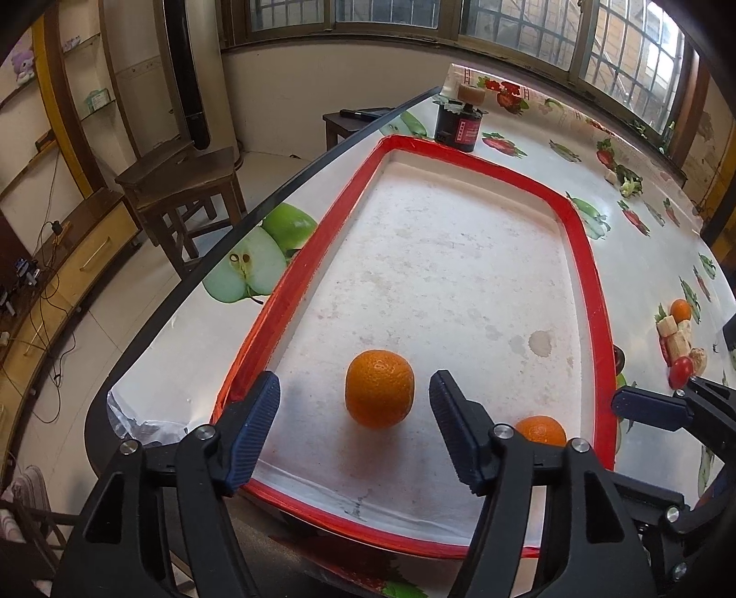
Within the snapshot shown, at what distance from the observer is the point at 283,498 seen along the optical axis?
0.315ft

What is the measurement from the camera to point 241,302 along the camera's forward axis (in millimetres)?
160

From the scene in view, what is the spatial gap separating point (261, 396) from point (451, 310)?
0.123 metres

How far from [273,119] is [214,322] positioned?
6.182 ft

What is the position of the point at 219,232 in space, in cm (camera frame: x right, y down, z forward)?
(-67.8, -34.8, 129.4)

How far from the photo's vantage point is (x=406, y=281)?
0.179 metres

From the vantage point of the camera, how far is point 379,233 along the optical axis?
203 mm

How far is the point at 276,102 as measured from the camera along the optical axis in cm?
141.1

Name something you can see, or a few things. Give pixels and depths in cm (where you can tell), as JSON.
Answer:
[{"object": "red label", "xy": [463, 129], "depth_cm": 28.5}, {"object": "red tomato", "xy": [681, 371]}]

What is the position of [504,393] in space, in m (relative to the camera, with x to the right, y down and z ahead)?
(0.086, 0.053, 0.139)

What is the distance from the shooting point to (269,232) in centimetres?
18.2

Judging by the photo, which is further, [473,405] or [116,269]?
[116,269]

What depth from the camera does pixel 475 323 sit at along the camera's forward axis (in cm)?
16.4

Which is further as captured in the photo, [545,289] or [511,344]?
[545,289]

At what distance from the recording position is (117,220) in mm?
1040

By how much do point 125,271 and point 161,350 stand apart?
5.058 ft

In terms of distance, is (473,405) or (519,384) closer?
(473,405)

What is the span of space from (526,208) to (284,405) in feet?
0.918
